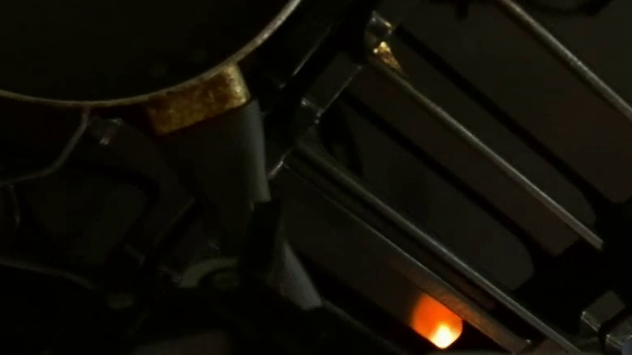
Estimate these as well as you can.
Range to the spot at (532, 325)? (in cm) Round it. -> Depth: 32cm.
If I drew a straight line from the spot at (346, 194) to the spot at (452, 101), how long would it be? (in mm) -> The distance is about 76mm.
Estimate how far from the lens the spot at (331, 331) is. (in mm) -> Approximately 94mm.
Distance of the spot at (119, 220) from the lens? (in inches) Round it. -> I'd estimate 14in.
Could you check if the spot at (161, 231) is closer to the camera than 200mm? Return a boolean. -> False
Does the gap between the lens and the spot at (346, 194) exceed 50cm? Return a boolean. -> False
